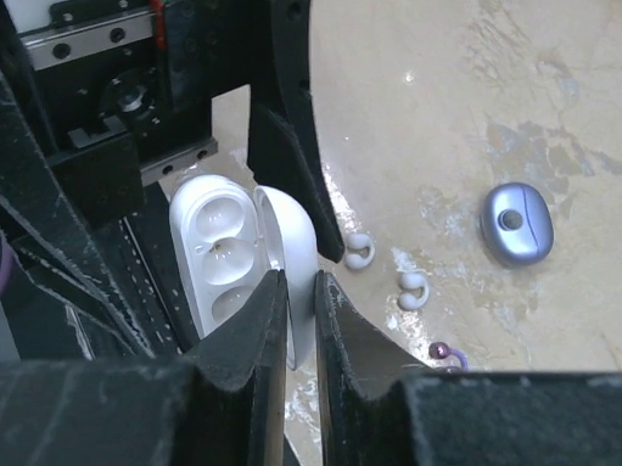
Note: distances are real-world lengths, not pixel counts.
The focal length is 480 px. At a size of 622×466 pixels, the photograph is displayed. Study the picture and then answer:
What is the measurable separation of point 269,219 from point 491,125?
31.8 centimetres

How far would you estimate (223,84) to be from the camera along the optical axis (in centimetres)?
20.8

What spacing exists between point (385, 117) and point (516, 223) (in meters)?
0.14

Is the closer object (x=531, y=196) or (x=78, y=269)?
(x=78, y=269)

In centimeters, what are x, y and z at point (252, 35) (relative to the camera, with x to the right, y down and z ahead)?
(-2.4, -8.1, 19.4)

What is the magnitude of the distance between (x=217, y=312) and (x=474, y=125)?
1.043ft

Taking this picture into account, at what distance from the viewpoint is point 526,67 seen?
0.41 m

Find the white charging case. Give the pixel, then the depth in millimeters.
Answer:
(227, 253), 149 millimeters

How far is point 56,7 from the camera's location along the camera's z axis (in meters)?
0.15

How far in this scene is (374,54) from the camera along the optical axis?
0.42 metres

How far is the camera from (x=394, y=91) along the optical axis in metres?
0.41

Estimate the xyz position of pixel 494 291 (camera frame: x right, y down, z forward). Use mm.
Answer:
(138, 44, 362)

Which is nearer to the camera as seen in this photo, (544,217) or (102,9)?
(102,9)

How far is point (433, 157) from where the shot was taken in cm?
39.3

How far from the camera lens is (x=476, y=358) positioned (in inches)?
13.76

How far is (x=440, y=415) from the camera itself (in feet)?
0.10

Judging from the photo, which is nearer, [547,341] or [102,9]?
[102,9]

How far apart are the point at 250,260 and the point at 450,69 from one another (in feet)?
1.10
